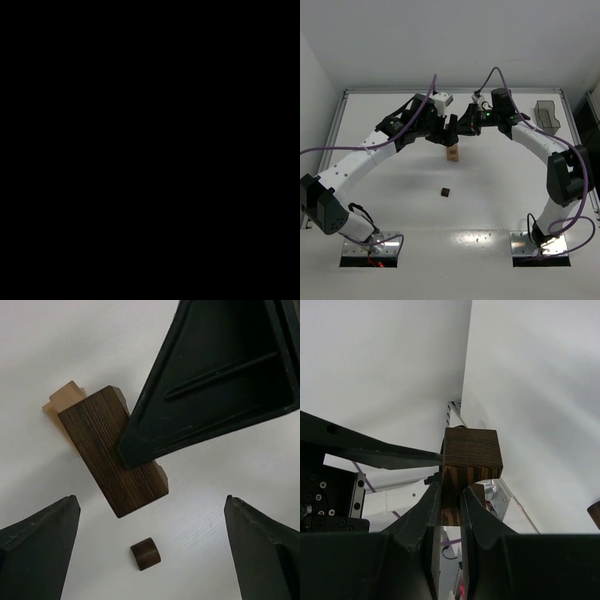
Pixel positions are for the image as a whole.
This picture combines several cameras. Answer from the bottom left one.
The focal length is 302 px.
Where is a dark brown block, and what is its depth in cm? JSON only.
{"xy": [114, 452], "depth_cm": 14.6}
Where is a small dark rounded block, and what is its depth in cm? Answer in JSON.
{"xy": [145, 554], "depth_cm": 37.6}
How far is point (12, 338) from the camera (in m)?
0.345
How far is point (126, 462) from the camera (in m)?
0.140
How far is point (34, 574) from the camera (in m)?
0.099
